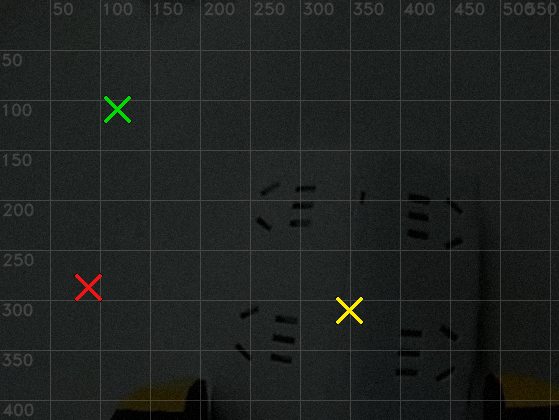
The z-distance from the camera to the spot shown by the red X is 157 mm.
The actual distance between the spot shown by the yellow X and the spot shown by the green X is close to 185 mm.
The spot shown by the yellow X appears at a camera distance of 100 mm.
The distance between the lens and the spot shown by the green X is 196 mm.
